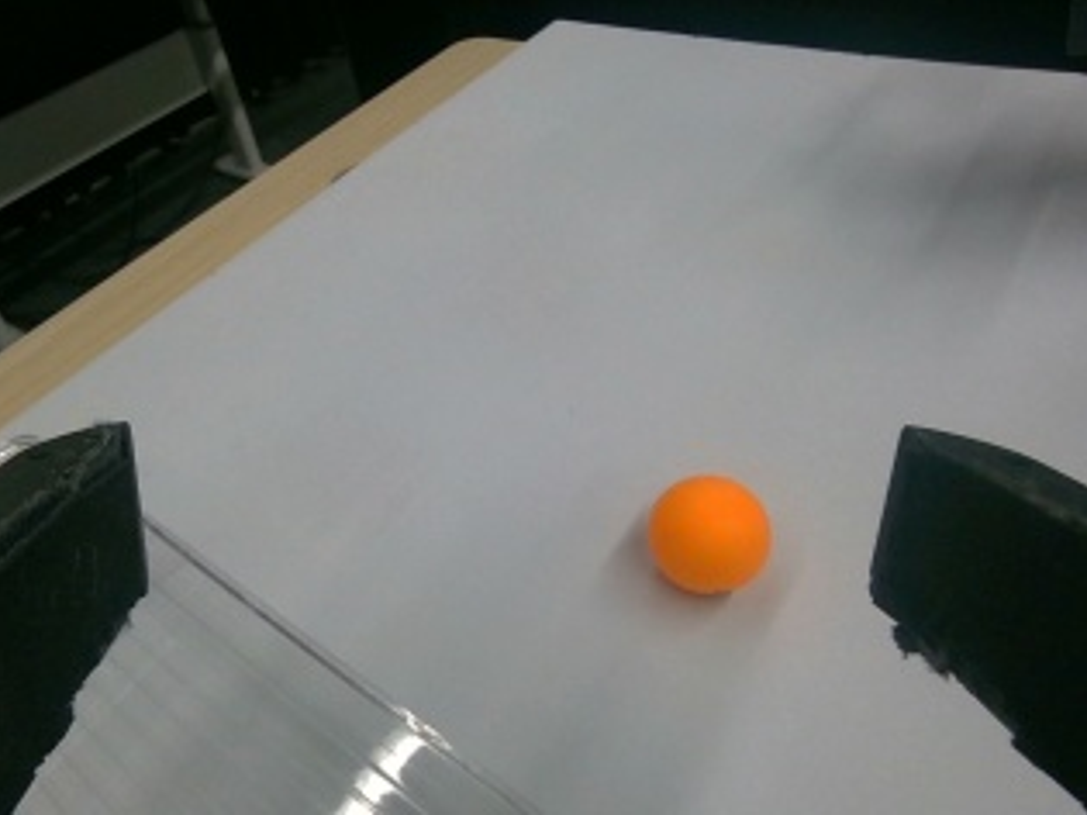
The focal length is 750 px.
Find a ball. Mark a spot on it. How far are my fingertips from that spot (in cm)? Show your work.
Where the fingertips would meet: at (505, 450), depth ≈ 11.4 cm
Ball: at (709, 537), depth ≈ 24.3 cm
Ahead = object depth − fingertip depth = 24.3 − 11.4 = 12.9 cm
Right of the fingertips ≈ 7.7 cm
Down from the fingertips ≈ 3.7 cm
Total distance = √(ahead² + right² + down²) = √(12.9² + 7.7² + 3.7²) = 15.5 cm
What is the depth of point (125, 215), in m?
1.96
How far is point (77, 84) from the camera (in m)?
1.59
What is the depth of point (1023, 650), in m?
0.07
